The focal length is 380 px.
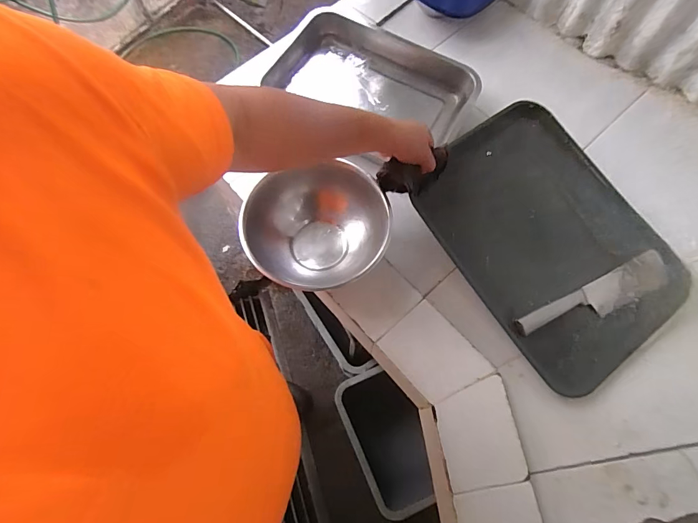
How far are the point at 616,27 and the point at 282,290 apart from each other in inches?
49.36

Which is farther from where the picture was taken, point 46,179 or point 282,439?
point 282,439

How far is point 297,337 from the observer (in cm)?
147.6

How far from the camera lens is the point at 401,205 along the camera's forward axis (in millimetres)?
703

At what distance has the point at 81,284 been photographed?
19.0 centimetres

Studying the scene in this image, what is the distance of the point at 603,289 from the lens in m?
0.65

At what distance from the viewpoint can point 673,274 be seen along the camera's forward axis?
663 mm

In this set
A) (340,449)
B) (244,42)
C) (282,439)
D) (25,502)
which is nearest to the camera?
(25,502)

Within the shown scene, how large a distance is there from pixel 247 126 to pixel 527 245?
1.549 feet

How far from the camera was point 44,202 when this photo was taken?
0.581ft

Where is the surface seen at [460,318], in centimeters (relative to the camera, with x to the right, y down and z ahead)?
(18.6, 9.5, 63.6)

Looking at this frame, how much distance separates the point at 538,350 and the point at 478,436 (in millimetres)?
167

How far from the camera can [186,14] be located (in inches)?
82.00

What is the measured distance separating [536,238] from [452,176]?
17.1 centimetres

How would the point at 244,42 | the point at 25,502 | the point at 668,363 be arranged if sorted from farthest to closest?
the point at 244,42 > the point at 668,363 > the point at 25,502

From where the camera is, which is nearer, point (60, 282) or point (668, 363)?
point (60, 282)

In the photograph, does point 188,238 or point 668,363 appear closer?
point 188,238

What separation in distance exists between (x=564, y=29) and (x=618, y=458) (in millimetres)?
905

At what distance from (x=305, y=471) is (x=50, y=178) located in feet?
4.66

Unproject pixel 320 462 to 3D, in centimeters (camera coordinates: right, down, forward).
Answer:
(-10.2, 72.1, 136.5)

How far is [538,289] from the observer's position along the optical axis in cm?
62.9

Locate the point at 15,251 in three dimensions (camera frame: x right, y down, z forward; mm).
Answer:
(-146, -4, 167)

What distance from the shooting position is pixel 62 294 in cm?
18.2
